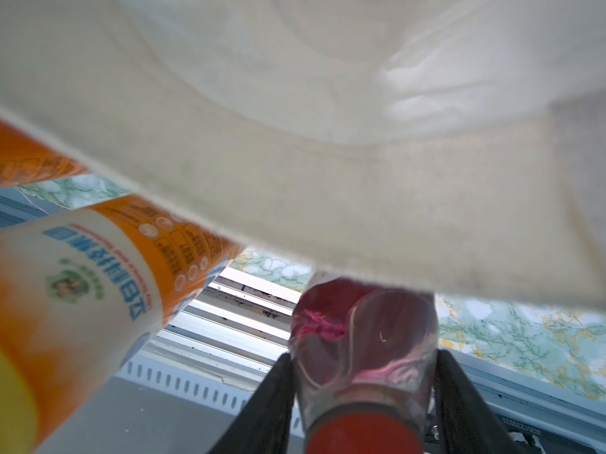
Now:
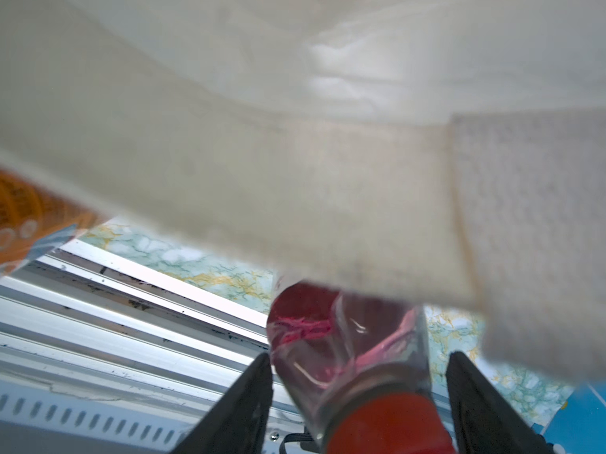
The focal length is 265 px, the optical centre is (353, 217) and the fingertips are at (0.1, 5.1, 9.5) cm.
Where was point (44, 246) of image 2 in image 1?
[212, 275]
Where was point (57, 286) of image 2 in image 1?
[217, 302]
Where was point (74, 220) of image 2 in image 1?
[227, 252]
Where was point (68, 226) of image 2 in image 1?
[223, 257]
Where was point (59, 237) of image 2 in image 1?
[220, 267]
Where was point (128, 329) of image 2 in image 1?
[265, 334]
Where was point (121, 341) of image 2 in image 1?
[261, 344]
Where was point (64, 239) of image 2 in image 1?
[222, 268]
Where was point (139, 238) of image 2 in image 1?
[264, 259]
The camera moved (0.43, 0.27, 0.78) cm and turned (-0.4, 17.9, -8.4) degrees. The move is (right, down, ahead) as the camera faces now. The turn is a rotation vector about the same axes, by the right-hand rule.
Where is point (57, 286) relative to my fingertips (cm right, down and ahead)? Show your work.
Match in image 1: (217, 302)
Lens distortion: small
With the camera's turn undone = (217, 302) rotated by (0.4, -17.9, 8.4) degrees = (73, 289)
Shift in x = 73 - 57 = 16 px
Pixels from centre = 73 - 353 = -280 px
Depth = (focal length * move right - pixels from centre * move ahead) / shift = (265 * 0.43 - (-280) * 0.78) / 16 = (113.95 - (-218.4)) / 16 = 332.35 / 16 = 20.8 cm
Right of the camera: about -23.4 cm
Down from the camera: about 5.1 cm
Offset = (right, down, depth) - fingertips = (-23.4, 5.1, 20.8) - (0.1, 5.1, 9.5) = (-23.5, 0.0, 11.3) cm
Between the fingers? no
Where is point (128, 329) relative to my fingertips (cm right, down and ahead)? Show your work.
Match in image 1: (265, 334)
Lens distortion: small, but non-square pixels can throw off triangulation
Depth by eye: about 22.5 cm
Right of the camera: about -19.2 cm
Down from the camera: about 8.9 cm
Offset = (right, down, depth) - fingertips = (-19.2, 8.9, 22.5) - (0.1, 5.1, 9.5) = (-19.3, 3.8, 13.0) cm
Between the fingers? no
